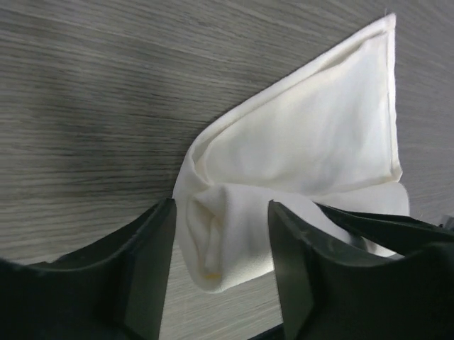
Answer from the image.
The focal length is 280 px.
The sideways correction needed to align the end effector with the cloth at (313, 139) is 6.7 cm to the right.
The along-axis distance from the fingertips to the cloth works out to 6.8 cm.
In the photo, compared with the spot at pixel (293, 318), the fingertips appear higher.
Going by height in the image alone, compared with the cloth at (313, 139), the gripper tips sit lower.
